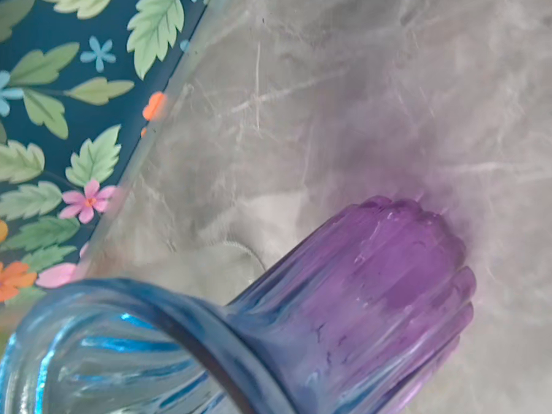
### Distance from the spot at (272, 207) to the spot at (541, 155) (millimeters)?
Around 199 mm

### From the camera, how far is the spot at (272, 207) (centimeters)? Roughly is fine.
Around 35 cm

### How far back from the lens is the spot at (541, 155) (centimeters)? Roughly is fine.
Around 23 cm

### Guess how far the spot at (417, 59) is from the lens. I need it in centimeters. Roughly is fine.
Around 28 cm

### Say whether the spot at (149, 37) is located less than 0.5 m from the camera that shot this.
Yes

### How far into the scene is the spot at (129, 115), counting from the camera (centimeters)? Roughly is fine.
Around 44 cm

